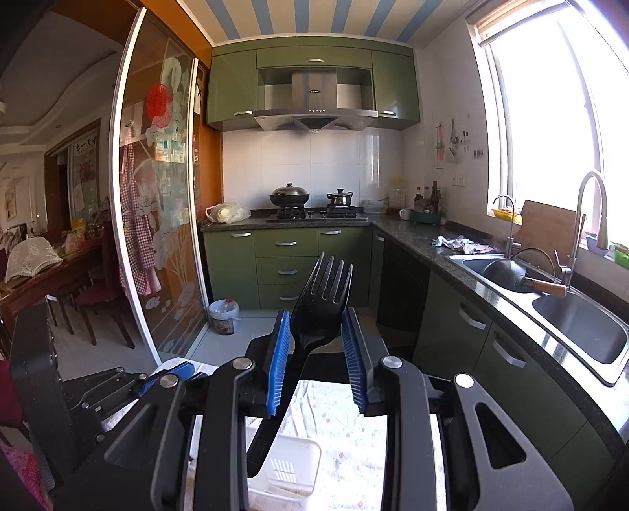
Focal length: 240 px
Query: Which one is closer to the lens, the black plastic fork at (x=311, y=334) or point (x=371, y=175), in this image?
Result: black plastic fork at (x=311, y=334)
Query: I want the one farther from the camera, point (x=460, y=386) or the cloth-covered table at (x=346, y=429).
Result: cloth-covered table at (x=346, y=429)
Query: What depth would a depth sensor at the camera report for point (x=399, y=264) (m)? Just the number.
Result: 1.22
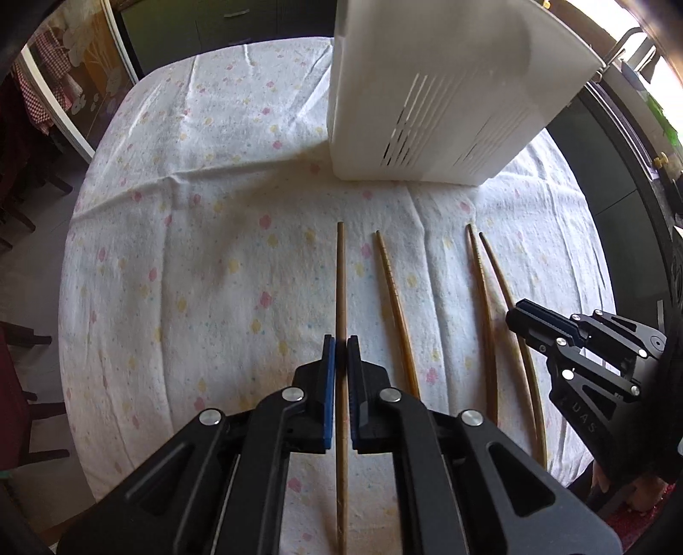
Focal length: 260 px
Query: Which one is closer to the lens, the white slotted basket at (x=448, y=106) or the smooth outer chopstick at (x=510, y=299), in this image?
Result: white slotted basket
Query: I want the one farther from the camera, point (x=498, y=419) or point (x=252, y=67).
Result: point (x=252, y=67)
Query: What depth would a depth sensor at the camera report for point (x=410, y=112) (m)? Just the number.
Result: 0.11
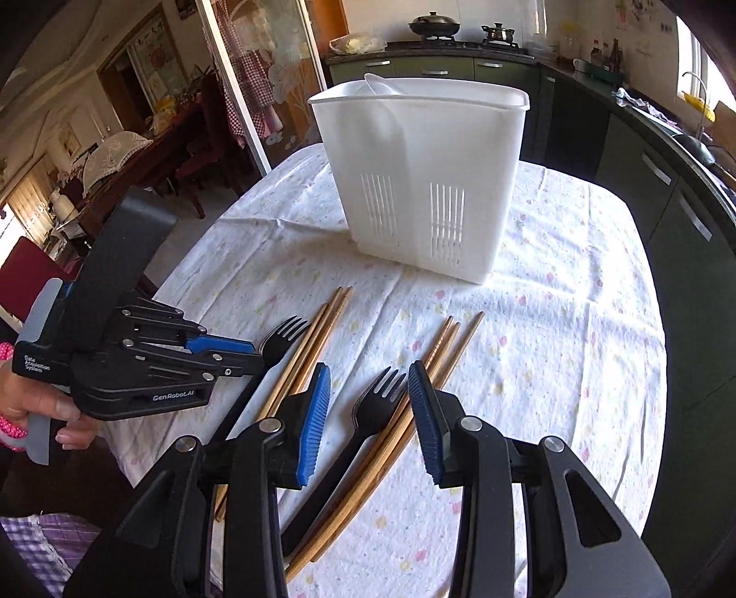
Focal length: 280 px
Query: Which one is closer to the lens, the white caddy at (x=428, y=184) or point (x=498, y=106), in this image?
Result: point (x=498, y=106)
Query: I want the one farther from the camera, point (x=528, y=314) or point (x=336, y=499).
Result: point (x=528, y=314)
Query: What depth would a depth sensor at the camera report for point (x=407, y=522) (m)? Just the number.
Result: 0.14
